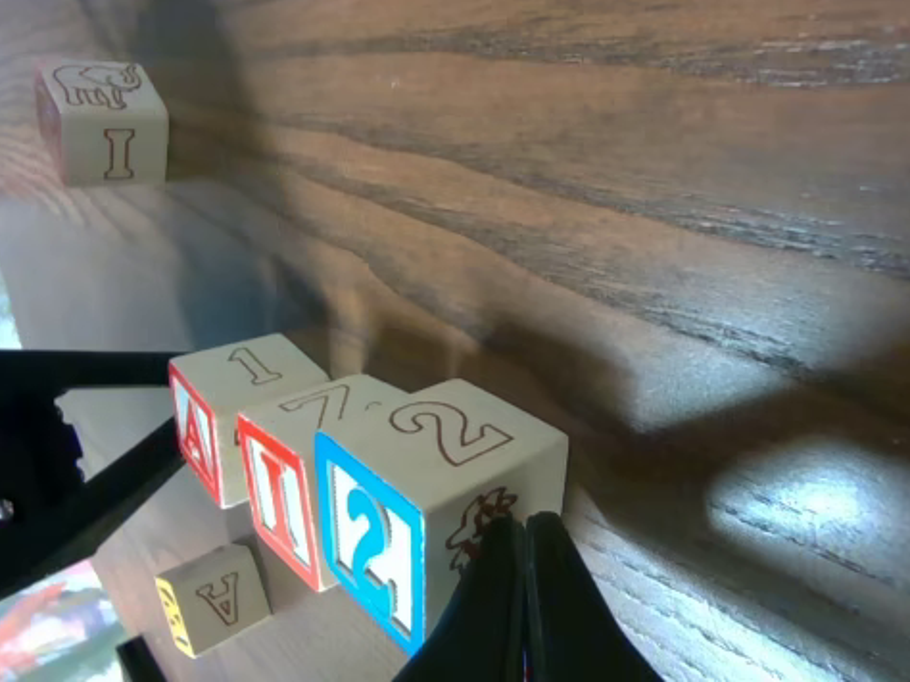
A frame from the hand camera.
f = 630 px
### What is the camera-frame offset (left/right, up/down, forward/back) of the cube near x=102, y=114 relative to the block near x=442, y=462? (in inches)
left by 4.6 inches, up by 3.4 inches, forward by 3.8 inches

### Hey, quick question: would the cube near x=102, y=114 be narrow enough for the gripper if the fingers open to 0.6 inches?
no

